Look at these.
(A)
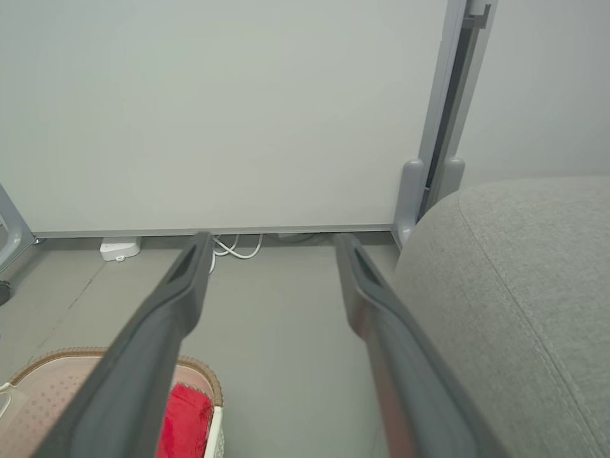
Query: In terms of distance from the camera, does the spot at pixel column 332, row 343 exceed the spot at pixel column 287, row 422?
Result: Yes.
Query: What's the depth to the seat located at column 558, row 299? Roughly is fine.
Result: Roughly 0.22 m from the viewpoint.
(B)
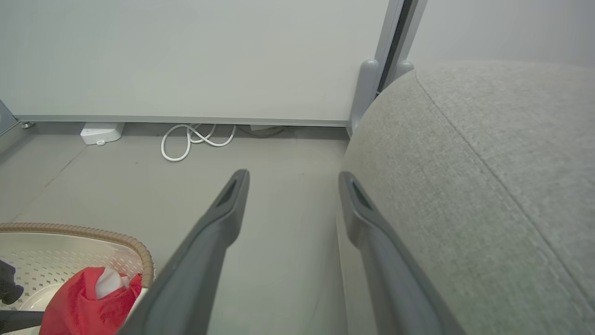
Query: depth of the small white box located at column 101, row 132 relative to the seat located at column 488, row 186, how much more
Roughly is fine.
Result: By about 0.49 m.
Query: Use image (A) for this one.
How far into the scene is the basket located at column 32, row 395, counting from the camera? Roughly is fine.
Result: 0.38 m, roughly.
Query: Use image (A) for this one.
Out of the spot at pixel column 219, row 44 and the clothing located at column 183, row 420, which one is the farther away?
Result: My answer is the spot at pixel column 219, row 44.
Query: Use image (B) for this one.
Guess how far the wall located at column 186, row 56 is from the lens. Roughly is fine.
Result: Looks like 0.48 m.
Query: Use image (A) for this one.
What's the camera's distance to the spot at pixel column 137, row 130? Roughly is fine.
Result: Around 0.58 m.
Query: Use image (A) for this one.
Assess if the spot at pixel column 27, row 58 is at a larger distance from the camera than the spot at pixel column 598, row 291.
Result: Yes.
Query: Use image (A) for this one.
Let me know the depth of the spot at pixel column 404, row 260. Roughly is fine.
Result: 0.42 m from the camera.
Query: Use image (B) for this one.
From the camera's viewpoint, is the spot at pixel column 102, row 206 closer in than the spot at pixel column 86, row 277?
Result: No.
